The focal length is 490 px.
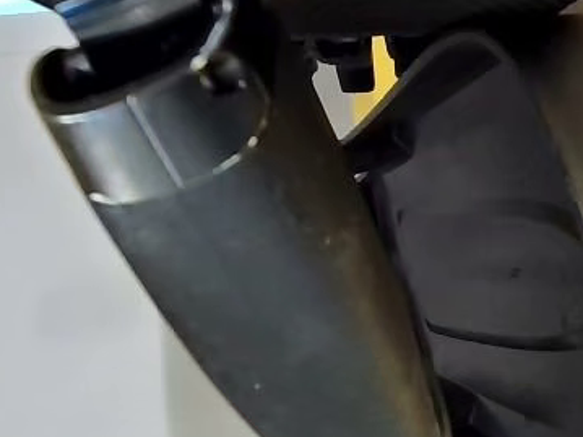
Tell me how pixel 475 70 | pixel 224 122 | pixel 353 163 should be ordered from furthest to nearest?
1. pixel 353 163
2. pixel 475 70
3. pixel 224 122

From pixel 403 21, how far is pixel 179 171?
45 mm

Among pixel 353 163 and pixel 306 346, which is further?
pixel 353 163

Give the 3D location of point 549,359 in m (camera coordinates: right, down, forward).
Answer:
(0.074, 0.041, 0.132)

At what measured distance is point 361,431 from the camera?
6.6cm

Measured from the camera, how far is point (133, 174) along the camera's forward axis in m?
0.047

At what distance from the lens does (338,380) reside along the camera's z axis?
6.1 cm

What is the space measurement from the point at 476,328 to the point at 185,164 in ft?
0.473

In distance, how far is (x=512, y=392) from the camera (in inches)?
5.86

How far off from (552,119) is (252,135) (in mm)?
53

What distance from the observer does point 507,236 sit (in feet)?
0.461

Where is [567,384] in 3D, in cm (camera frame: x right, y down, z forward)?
(7.7, 4.7, 12.8)

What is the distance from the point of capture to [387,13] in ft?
0.224

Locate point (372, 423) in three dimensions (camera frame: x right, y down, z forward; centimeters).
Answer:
(1.1, 2.7, 6.5)

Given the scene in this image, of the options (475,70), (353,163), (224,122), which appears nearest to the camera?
(224,122)

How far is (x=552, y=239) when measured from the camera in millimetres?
124

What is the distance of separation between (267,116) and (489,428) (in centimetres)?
15.6

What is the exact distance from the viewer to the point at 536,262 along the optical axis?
0.131m

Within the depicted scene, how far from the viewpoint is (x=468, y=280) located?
0.163 metres

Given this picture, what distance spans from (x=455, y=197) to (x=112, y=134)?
135 millimetres

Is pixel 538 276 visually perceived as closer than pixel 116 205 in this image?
No

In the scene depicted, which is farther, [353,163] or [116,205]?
[353,163]
